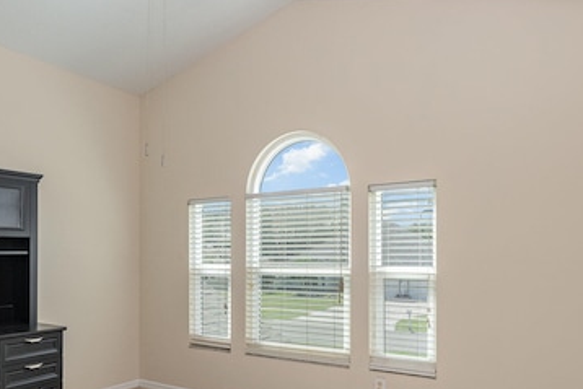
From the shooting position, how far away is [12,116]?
158 inches

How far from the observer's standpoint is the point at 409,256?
11.4 ft

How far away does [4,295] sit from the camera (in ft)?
12.4

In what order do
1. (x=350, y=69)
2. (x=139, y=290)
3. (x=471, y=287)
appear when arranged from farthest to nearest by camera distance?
(x=139, y=290), (x=350, y=69), (x=471, y=287)

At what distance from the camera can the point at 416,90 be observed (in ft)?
11.6

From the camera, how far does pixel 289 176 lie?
421 centimetres

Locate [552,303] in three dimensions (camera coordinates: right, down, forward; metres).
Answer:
(1.60, 0.67, 2.92)

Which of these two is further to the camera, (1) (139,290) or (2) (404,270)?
(1) (139,290)

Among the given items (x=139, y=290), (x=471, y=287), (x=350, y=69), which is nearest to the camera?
(x=471, y=287)

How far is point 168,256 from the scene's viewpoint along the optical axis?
471cm

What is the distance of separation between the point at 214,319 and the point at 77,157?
6.13 ft

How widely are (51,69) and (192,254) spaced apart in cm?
194

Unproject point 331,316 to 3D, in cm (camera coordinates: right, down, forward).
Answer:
(31, 96, 377)

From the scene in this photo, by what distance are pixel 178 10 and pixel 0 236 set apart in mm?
2107

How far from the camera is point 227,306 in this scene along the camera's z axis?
14.2ft

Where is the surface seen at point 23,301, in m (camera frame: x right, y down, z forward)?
(-1.99, 0.81, 3.68)

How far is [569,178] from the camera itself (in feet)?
9.70

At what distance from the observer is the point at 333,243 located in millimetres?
3831

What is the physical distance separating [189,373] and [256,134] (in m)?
2.24

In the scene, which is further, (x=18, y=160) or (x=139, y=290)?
(x=139, y=290)

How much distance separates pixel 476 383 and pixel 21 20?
4.02 m

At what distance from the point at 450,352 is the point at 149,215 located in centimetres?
310
